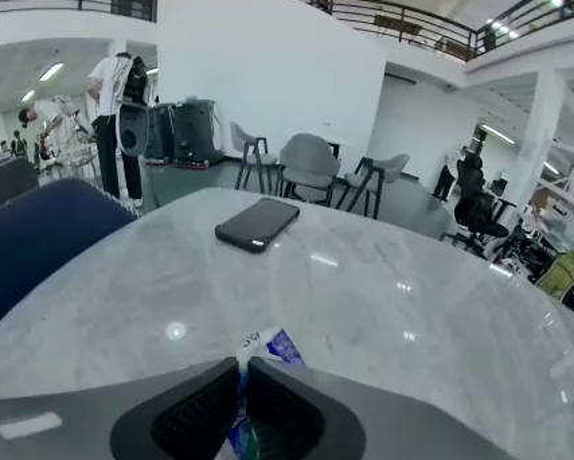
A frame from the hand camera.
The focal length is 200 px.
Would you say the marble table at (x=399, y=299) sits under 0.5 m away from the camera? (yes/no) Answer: Yes
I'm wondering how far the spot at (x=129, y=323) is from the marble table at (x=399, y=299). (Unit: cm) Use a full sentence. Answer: The real-world distance between the marble table at (x=399, y=299) and the spot at (x=129, y=323) is approximately 28.2 cm.
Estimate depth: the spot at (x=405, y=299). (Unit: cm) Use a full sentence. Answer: The distance between the lens and the spot at (x=405, y=299) is 22.3 cm.
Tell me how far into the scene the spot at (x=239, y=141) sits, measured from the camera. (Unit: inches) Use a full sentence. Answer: The estimated depth of the spot at (x=239, y=141) from the camera is 74.7 in.
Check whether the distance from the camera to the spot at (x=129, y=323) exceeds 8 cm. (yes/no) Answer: Yes
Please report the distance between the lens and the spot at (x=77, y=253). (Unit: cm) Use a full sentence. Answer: The distance between the lens and the spot at (x=77, y=253) is 19.0 cm.
